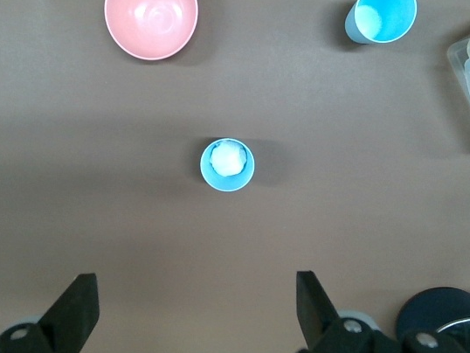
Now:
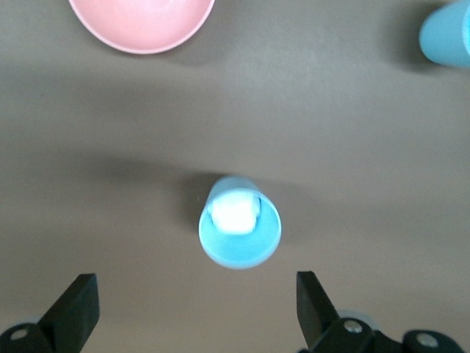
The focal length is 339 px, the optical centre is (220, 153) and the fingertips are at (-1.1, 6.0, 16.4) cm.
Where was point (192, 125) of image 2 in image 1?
[195, 106]
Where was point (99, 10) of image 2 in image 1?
[128, 36]
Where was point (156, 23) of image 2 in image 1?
[164, 40]
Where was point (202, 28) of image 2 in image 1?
[192, 39]
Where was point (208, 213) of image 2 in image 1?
[209, 162]
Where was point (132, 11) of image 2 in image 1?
[148, 35]
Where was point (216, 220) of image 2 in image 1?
[216, 167]
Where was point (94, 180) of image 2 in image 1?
[133, 151]
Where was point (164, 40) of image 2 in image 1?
[169, 49]
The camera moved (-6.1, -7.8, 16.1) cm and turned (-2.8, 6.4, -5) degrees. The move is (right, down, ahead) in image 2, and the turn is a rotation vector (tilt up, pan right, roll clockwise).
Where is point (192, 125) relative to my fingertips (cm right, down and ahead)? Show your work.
In image 1: (195, 106)
Lens distortion: small
Corrected for the turn = (195, 106) rotated by (2.8, -6.4, 5) degrees = (161, 84)
Parallax in y = 84 - 125 = -41 px
Pixels from centre = 84 - 153 = -69 px
Depth = (focal length * move down - pixels from centre * move ahead) / parallax = (339 * (-7.8) - (-69) * 16.1) / (-41) = (-2644.2 - (-1110.9)) / (-41) = -1533.3 / (-41) = 37.4 cm
Right of the camera = (x - centre x) * depth / focal length = (192 - 220) * 37.4 / 339 = -3.1 cm
Down from the camera = (y - centre y) * depth / focal length = (125 - 153) * 37.4 / 339 = -3.1 cm
Offset = (right, down, depth) - fingertips = (-3.1, -3.1, 37.4) - (-1.1, 6.0, 16.4) = (-2.0, -9.1, 21.0) cm
Is that point where the fingertips would close? no
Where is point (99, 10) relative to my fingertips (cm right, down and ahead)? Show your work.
In image 1: (128, 36)
Lens distortion: small
Corrected for the turn = (128, 36) rotated by (2.8, -6.4, 5) degrees = (96, 3)
Parallax in y = 3 - 10 = -7 px, too small to triangulate
Depth: about 31.0 cm
Right of the camera: about -11.2 cm
Down from the camera: about -13.2 cm
Offset = (right, down, depth) - fingertips = (-11.2, -13.2, 31.0) - (-1.1, 6.0, 16.4) = (-10.1, -19.2, 14.6) cm
Is that point where the fingertips would close? no
